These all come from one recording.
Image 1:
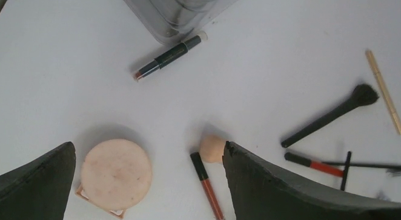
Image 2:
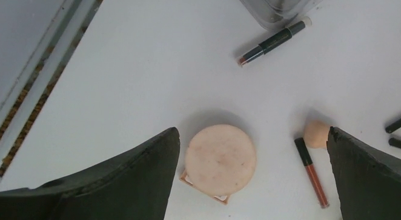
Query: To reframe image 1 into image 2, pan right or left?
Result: Left.
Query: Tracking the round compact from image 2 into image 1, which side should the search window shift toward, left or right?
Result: Left.
